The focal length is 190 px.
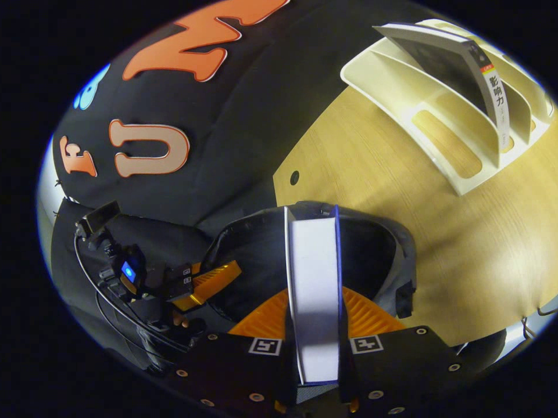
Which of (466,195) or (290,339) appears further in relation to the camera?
(466,195)

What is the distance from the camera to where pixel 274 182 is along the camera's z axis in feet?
2.678

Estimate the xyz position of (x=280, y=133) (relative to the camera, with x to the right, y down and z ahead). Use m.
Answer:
(-0.003, -0.301, 0.609)

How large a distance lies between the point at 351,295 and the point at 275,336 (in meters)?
0.068

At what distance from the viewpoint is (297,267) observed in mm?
120

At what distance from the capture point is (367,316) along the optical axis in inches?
3.31

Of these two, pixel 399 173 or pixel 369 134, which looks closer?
pixel 399 173

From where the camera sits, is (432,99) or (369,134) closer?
(432,99)

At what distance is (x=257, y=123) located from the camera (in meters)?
0.541

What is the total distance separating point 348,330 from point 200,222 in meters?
1.067

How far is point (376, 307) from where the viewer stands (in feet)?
0.302

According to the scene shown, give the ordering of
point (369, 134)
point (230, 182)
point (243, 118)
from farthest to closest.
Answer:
1. point (230, 182)
2. point (243, 118)
3. point (369, 134)

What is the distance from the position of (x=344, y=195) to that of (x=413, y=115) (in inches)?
10.62

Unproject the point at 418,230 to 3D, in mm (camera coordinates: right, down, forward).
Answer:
(233, 40, 251)

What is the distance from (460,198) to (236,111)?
1.925ft

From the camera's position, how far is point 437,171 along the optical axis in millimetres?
225

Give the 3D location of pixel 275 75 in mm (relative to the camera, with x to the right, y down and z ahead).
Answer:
(-29, -406, 382)

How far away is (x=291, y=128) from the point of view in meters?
0.599

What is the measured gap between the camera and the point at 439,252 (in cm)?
20.8

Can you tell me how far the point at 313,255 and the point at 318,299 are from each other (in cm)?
3.4

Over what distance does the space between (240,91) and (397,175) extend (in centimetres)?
46.2

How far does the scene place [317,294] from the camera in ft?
0.361

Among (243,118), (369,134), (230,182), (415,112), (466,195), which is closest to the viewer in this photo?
(466,195)
